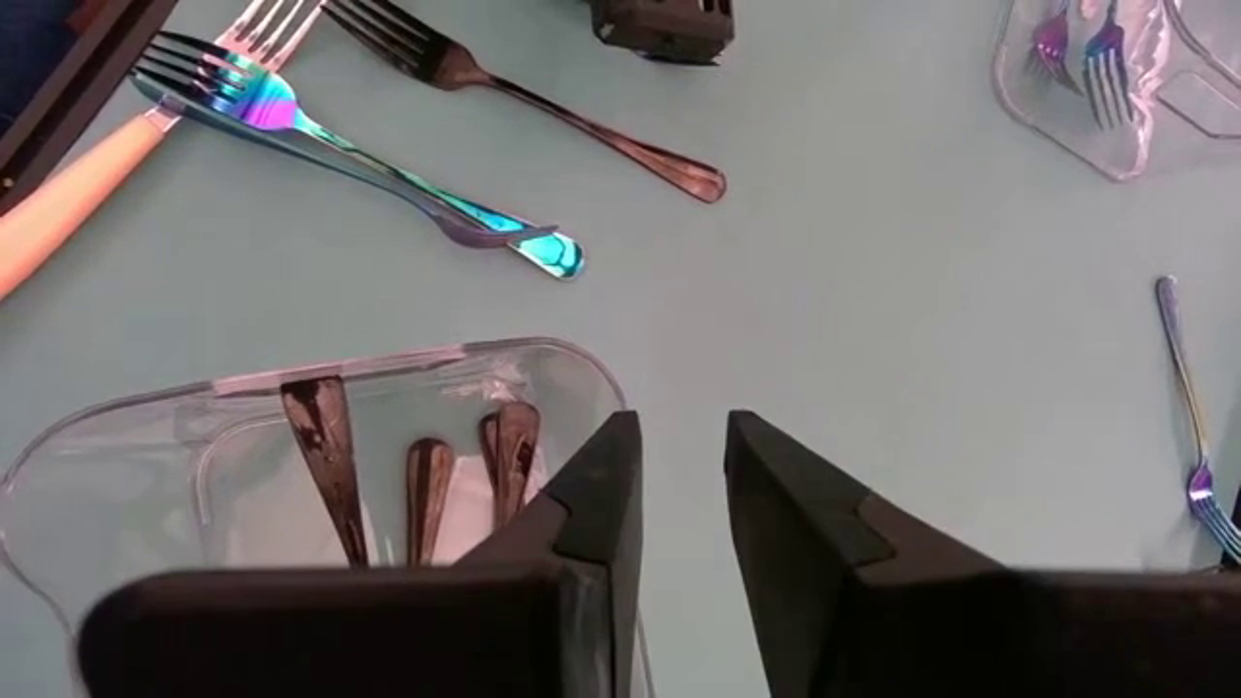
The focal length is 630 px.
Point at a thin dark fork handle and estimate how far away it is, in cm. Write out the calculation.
Location: (691, 175)
Edge pixels: (490, 75), (725, 192)
Size in pixels = √((725 - 490)² + (192 - 75)²) = 263 px
Actual size ≈ 13.4 cm
Distance from the camera = focal length × actual size / size in pixels = 630 × 13.4 / 263 = 32.1 cm
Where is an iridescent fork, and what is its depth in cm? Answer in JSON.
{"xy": [1205, 505], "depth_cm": 44.7}
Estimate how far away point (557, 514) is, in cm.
7.0
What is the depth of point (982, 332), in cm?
39.6
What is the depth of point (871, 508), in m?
0.071
